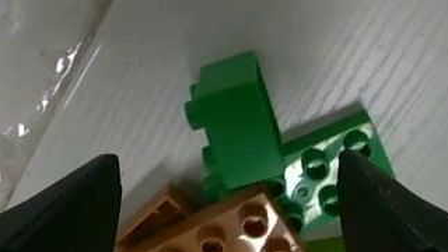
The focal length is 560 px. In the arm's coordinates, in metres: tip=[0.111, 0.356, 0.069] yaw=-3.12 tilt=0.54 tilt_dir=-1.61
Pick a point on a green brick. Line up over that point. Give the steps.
Green brick: pixel (231, 107)
Spot straight below the gripper: (228, 140)
Gap right in the picture ≈ 0.001 m
Gap up in the picture ≈ 0.011 m
Picture right, in the arm's axes = (cos(yaw), sin(yaw)) = (cos(-3.12), sin(-3.12)) = (-1.000, -0.022)
Picture up, in the arm's axes = (-sin(yaw), cos(yaw)) = (0.022, -1.000)
Move = gap right × picture right + gap up × picture up = 0.001 × (-1.000, -0.022) + 0.011 × (0.022, -1.000) = (-0.001, -0.011) m
Target = tip + move = (0.111, 0.356) + (-0.001, -0.011) = (0.110, 0.345) m
Length of the move = √((-0.001)² + (-0.011)²) = 0.011 m
Lined up to begin with (within 0.02 m)? 0.011 < 0.02, so yes
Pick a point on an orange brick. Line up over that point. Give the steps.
Orange brick: pixel (237, 244)
Spot straight below the gripper: (228, 140)
Gap right in the picture ≈ 0.002 m
Gap up in the picture ≈ -0.041 m
Picture right, in the arm's axes = (cos(yaw), sin(yaw)) = (cos(-3.12), sin(-3.12)) = (-1.000, -0.022)
Picture up, in the arm's axes = (-sin(yaw), cos(yaw)) = (0.022, -1.000)
Move = gap right × picture right + gap up × picture up = 0.002 × (-1.000, -0.022) + (-0.041) × (0.022, -1.000) = (-0.003, 0.041) m
Target = tip + move = (0.111, 0.356) + (-0.003, 0.041) = (0.108, 0.397) m
Length of the move = √((-0.003)² + 0.041²) = 0.041 m
Lined up to begin with (within 0.02 m)? 0.041 ≥ 0.02, so no
